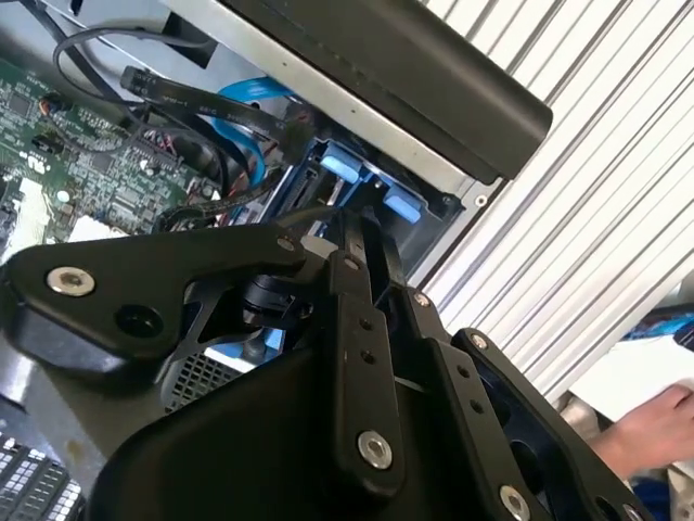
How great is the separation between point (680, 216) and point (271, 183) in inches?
13.71

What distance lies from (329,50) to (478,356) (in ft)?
0.360

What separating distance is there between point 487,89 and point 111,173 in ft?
0.878

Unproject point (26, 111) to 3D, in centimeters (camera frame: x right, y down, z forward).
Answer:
(-21.7, -10.0, 28.9)

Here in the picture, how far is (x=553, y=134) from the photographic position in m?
0.325

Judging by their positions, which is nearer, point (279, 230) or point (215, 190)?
point (279, 230)

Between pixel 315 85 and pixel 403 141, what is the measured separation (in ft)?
0.124

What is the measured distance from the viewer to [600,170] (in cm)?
33.8

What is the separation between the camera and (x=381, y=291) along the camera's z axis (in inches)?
5.43

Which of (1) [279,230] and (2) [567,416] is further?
(2) [567,416]

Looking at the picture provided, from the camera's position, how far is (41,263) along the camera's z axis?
0.070m

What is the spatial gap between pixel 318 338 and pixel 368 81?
9.8 cm

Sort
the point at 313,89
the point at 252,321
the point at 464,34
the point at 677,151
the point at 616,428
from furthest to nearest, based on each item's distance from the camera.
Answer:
the point at 616,428 > the point at 677,151 > the point at 464,34 > the point at 313,89 > the point at 252,321

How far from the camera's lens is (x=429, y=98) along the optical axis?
153 mm

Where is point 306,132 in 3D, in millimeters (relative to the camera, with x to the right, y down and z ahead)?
(-13, -41, 141)

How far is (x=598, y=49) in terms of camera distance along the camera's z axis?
11.80 inches

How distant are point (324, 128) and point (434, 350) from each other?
0.351 feet

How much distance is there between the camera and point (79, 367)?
0.067 meters

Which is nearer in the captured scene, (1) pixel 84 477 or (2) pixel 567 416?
(1) pixel 84 477

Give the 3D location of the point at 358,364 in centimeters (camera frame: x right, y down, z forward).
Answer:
(0.2, 2.0, 8.2)

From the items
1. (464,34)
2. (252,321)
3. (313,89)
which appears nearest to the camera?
(252,321)

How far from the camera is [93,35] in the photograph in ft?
0.656

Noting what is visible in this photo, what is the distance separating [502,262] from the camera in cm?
37.2
